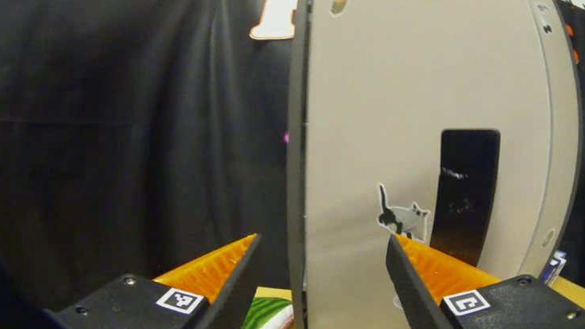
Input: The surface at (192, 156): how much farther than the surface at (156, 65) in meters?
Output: Approximately 0.185 m.
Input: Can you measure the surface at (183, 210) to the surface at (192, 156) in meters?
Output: Approximately 0.183 m.
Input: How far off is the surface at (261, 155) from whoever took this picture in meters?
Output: Approximately 0.780 m.
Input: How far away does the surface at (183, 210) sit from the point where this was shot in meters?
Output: Approximately 0.703 m.
